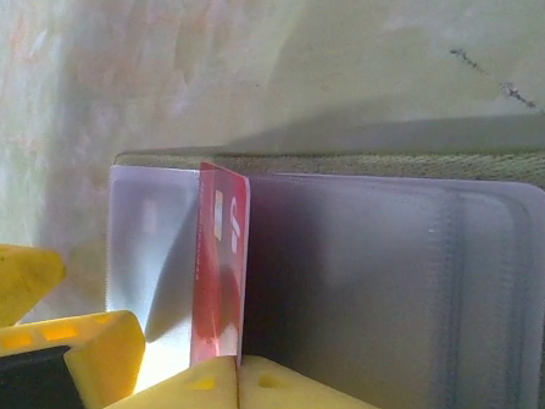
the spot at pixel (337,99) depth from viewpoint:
10.8cm
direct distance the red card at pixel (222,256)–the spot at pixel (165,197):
5.6cm
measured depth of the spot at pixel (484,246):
8.5cm
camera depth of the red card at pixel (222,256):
11.0cm
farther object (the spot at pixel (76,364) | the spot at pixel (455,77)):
the spot at pixel (76,364)
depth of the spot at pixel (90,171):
20.4cm
